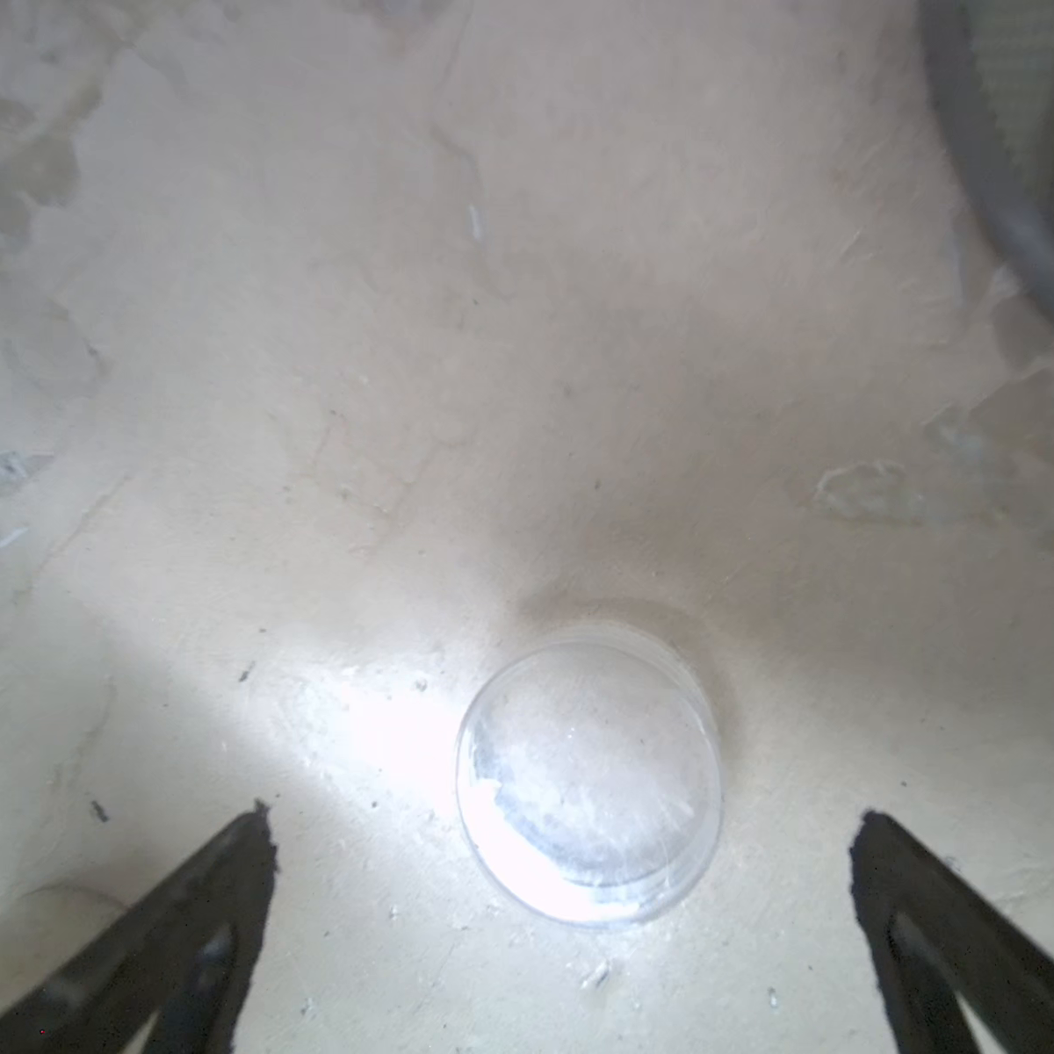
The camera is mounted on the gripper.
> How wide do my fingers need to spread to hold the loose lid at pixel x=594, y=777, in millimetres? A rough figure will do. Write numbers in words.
seventy millimetres
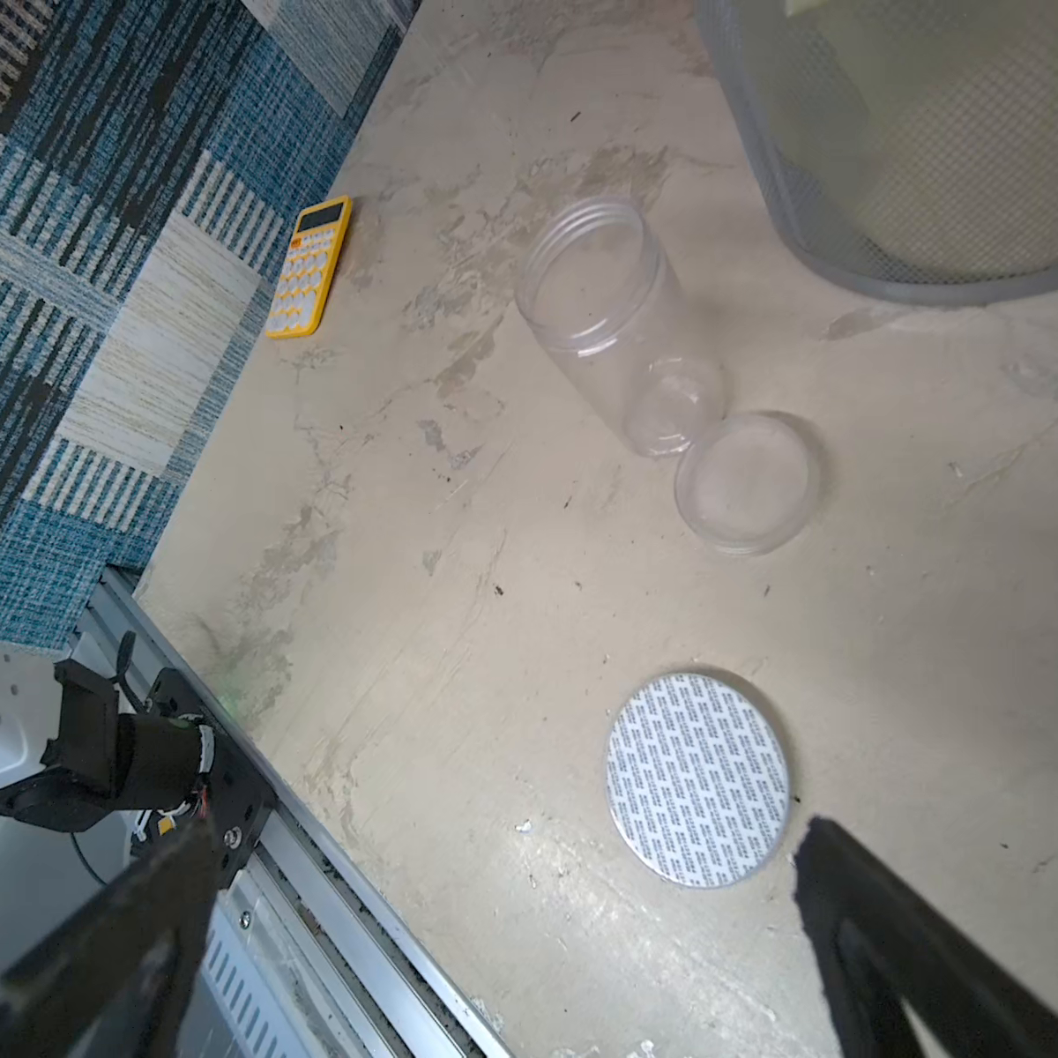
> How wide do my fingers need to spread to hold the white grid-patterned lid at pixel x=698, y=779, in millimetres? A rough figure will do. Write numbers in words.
eighty-three millimetres
